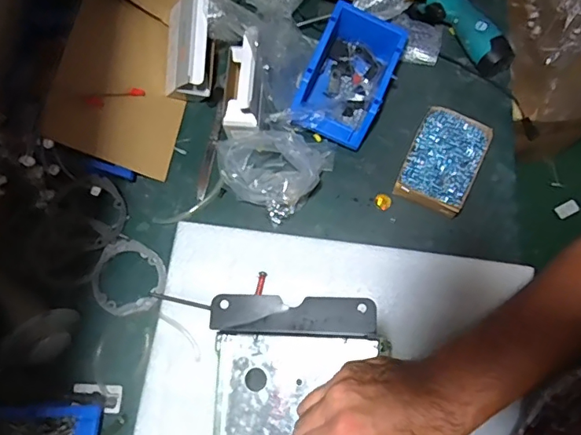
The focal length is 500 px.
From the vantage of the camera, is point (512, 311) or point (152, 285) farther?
point (152, 285)

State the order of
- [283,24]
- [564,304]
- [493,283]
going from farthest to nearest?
[283,24], [493,283], [564,304]

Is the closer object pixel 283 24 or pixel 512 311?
pixel 512 311

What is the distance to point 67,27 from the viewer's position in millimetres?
730

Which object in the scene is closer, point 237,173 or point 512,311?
point 512,311

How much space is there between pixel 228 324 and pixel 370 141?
43.3 cm

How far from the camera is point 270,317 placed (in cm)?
40.5

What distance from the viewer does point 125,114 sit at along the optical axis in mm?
730

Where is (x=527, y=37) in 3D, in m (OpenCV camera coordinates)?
(0.633, -0.482, 1.306)

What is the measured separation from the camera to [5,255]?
0.678m

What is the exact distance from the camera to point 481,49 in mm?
743

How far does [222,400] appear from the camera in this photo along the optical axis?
0.439m

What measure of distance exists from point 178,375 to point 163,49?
47.3cm

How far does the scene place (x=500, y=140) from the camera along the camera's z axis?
73.1 centimetres

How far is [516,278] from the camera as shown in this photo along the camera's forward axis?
0.666 meters

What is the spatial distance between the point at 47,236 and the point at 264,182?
0.307 m

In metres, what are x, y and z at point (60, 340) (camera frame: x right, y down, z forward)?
(-0.298, 0.160, 0.664)

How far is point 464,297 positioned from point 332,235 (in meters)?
0.200

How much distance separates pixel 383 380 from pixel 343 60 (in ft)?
1.804

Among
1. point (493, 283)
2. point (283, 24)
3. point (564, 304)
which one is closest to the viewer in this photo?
point (564, 304)

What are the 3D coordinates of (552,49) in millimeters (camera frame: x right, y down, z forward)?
(659, -425, 1227)

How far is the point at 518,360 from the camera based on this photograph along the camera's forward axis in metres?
0.333

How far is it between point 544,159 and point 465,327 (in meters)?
0.988
